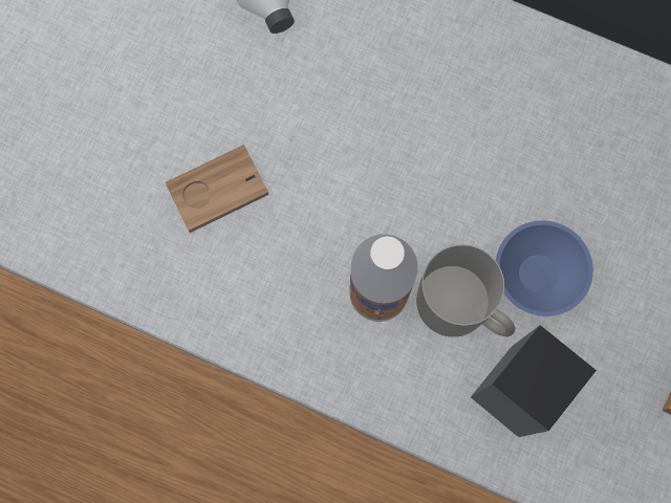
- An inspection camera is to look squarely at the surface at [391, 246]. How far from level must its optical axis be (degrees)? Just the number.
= 90
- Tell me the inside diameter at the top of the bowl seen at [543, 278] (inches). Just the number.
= 3.7
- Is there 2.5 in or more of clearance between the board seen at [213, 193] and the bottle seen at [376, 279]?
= Yes.
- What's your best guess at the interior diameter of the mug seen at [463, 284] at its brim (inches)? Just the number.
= 3.1
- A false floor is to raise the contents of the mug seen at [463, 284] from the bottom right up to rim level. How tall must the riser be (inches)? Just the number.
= 3.7
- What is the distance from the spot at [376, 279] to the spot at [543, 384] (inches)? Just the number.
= 7.0
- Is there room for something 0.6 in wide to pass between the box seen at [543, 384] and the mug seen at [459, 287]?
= No.
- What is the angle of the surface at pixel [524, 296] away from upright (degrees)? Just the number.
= 45
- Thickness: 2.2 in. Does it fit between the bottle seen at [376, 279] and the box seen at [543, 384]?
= Yes.
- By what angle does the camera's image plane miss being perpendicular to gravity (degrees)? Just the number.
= 12
